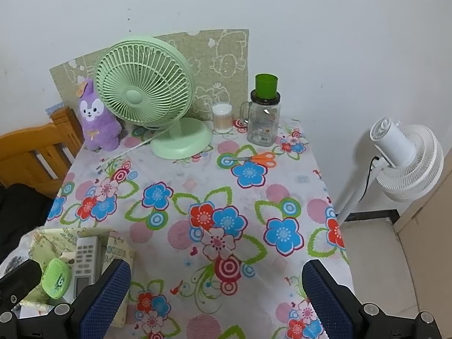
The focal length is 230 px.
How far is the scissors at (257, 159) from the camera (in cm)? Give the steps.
Real size ~ 10.7 cm
Edges: (231, 159), (274, 159)
Size in pixels = 274 - 231 = 43 px
Distance = focal length * real size / size in pixels = 230 * 10.7 / 43 = 57.2 cm
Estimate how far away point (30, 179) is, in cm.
80.0
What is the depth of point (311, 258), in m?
0.388
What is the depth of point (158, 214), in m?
0.472
